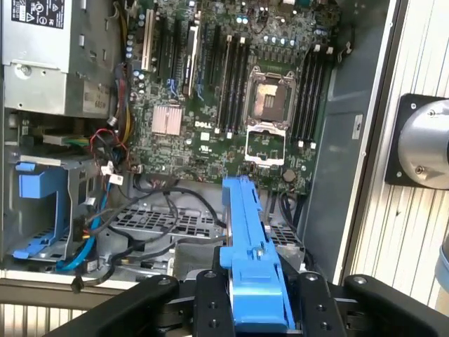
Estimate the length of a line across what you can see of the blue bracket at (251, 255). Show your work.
Actual span ≈ 2.5 cm
Edges: (220, 263), (275, 250)
Apparent span = sqrt((275 - 220)^2 + (263 - 250)^2) = 57 px
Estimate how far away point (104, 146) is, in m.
0.395
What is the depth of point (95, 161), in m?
0.386
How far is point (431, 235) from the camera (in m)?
0.536
